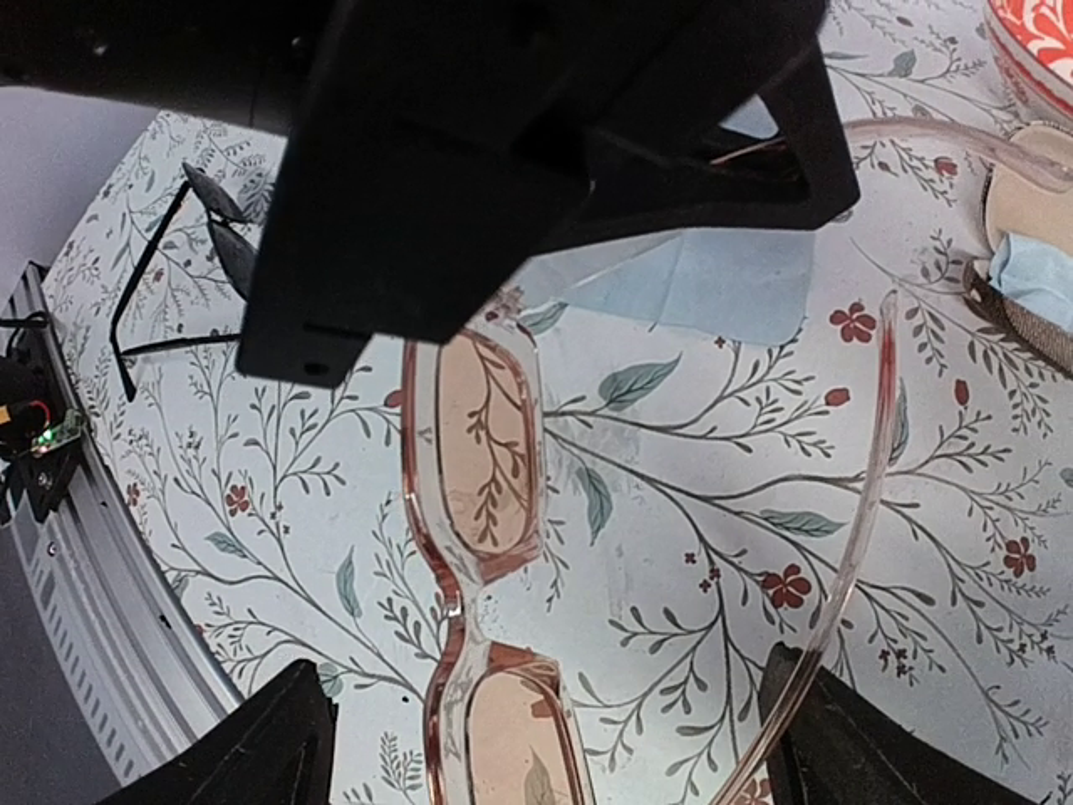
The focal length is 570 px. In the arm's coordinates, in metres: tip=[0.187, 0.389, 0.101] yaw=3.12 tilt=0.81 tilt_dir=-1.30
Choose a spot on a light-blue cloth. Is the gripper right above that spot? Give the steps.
Light-blue cloth: pixel (1030, 269)
Going straight down, the gripper lands at: (627, 640)
Offset right in the picture ~ 0.163 m
Offset up in the picture ~ 0.109 m
Picture right, in the arm's axes = (cos(yaw), sin(yaw)) = (cos(3.12), sin(3.12)) = (-1.000, 0.022)
Picture up, in the arm's axes = (-sin(yaw), cos(yaw)) = (-0.022, -1.000)
Move = offset right * picture right + offset up * picture up = 0.163 * (-1.000, 0.022) + 0.109 * (-0.022, -1.000) = (-0.165, -0.105) m
Target = tip + move = (0.187, 0.389) + (-0.165, -0.105) = (0.022, 0.284) m
Length of the move = sqrt((-0.165)**2 + (-0.105)**2) = 0.196 m
Lined up (within 0.02 m)? 0.196 >= 0.02, so no
